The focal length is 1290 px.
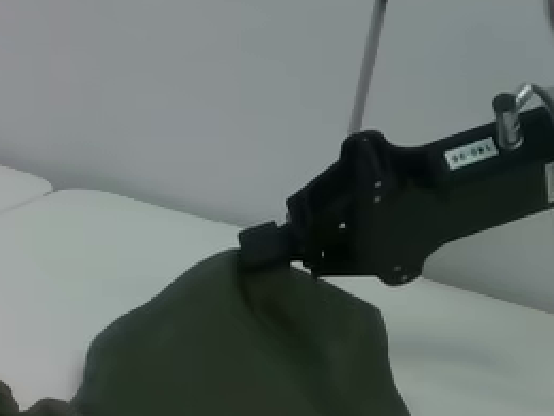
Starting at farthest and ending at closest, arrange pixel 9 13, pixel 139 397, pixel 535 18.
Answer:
pixel 9 13
pixel 535 18
pixel 139 397

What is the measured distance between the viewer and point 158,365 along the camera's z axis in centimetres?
55.1

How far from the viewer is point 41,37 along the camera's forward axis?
0.862 meters

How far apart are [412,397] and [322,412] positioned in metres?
0.093

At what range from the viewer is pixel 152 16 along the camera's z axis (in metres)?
0.831

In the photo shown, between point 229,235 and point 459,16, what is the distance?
0.196 meters

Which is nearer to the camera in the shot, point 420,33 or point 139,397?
point 139,397

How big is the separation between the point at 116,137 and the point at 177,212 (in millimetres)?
65

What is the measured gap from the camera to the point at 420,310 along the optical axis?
74.9 centimetres

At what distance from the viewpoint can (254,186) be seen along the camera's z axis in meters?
0.839

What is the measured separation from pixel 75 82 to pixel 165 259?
171 mm

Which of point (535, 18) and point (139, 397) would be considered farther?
point (535, 18)

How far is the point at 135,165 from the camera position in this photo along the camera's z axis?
34.00 inches

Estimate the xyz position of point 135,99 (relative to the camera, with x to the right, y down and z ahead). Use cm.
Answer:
(-9.3, -7.1, 85.1)

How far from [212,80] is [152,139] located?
0.061m

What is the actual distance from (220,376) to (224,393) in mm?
12

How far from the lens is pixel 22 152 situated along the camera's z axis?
88.9 centimetres

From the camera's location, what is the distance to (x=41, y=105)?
875 mm

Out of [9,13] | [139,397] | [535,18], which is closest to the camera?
[139,397]

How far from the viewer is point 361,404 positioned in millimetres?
544

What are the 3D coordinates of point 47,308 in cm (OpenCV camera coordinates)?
(-11.4, 5.0, 64.8)

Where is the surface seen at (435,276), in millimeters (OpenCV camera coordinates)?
(99, 43, 807)
